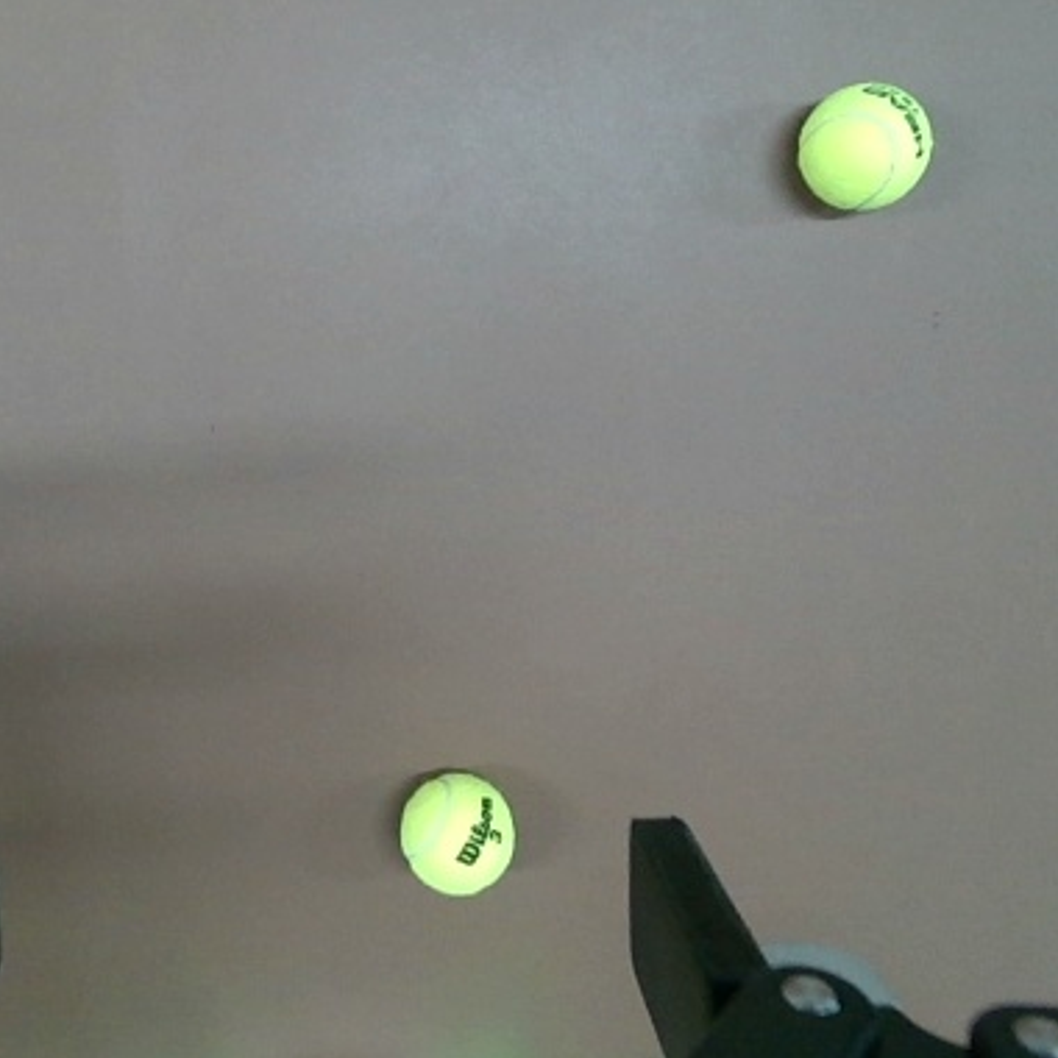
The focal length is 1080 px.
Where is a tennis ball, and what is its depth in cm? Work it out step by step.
Position in the image: (864, 135)
Edge pixels: (865, 84), (865, 210)
Apparent size = 210 - 84 = 126 px
Physical size: about 6.5 cm
Depth = focal length * physical size / apparent size = 1080 * 6.5 / 126 = 55.7 cm
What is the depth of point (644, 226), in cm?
62.2
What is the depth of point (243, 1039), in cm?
70.6
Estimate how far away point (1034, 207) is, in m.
0.619
